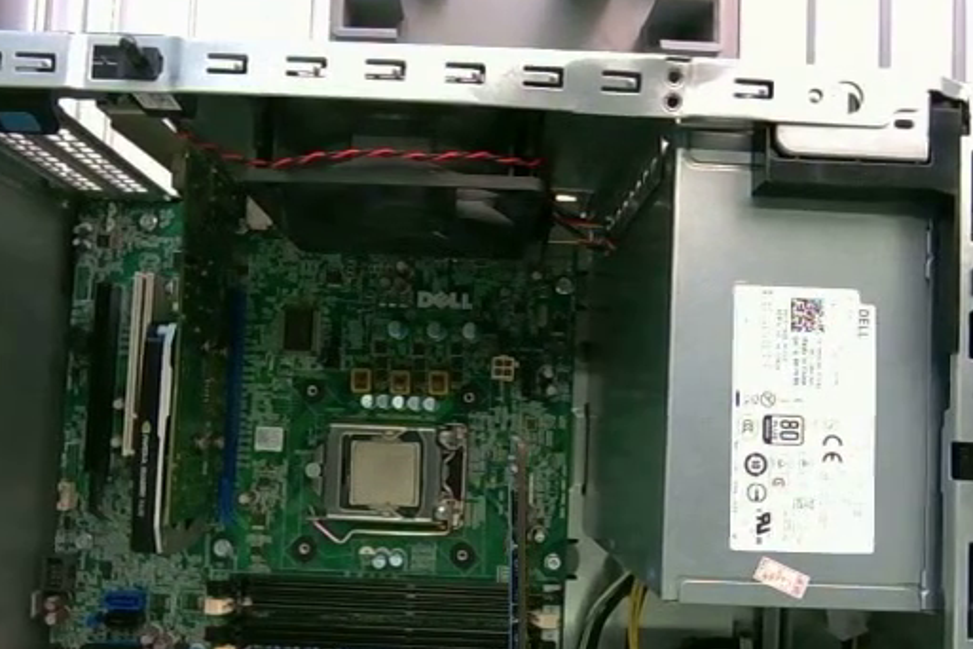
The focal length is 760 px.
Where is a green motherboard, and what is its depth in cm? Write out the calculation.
Position in the image: (351, 403)
Endpoints: (65, 426), (570, 470)
Span in the image = sqrt((570 - 65)**2 + (470 - 426)**2) = 507 px
Physical span ~ 24.2 cm
Depth = focal length * physical span / span in the image = 760 * 24.2 / 507 = 36.3 cm
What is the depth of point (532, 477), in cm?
36.0
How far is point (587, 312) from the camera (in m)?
0.36
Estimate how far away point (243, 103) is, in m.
0.22
